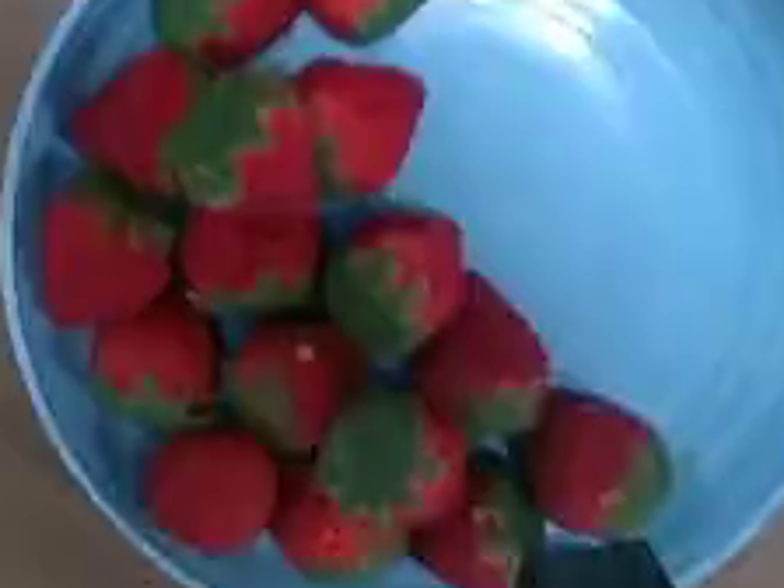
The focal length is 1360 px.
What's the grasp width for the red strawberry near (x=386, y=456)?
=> 3.0 cm
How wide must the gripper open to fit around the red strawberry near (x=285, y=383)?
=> 3.0 cm
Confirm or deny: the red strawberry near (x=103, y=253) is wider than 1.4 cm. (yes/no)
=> yes
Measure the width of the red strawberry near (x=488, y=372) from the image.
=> 2.6 cm
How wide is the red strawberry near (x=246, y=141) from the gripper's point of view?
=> 2.9 cm
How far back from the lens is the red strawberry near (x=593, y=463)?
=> 31.0 cm
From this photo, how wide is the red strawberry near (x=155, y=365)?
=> 2.8 cm
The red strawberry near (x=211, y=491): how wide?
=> 3.1 cm
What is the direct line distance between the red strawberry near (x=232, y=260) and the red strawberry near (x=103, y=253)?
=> 2.8 cm
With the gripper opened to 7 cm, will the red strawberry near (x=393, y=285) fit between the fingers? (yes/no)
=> yes
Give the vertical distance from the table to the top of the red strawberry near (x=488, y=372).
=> 3.3 cm
